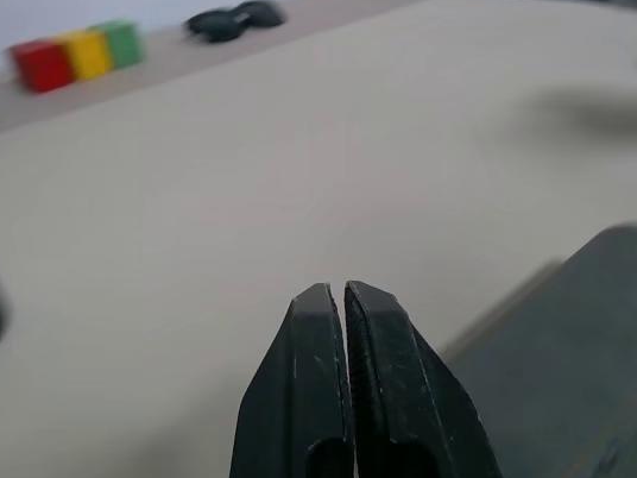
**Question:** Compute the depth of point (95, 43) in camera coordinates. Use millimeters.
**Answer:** 481 mm

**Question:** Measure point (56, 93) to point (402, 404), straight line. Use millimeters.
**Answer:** 501 mm

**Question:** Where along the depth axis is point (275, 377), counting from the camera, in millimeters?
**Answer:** 69 mm

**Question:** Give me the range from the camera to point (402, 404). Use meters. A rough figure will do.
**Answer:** 0.06 m

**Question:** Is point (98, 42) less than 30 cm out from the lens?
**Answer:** no

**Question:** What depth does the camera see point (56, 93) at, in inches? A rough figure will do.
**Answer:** 18 in

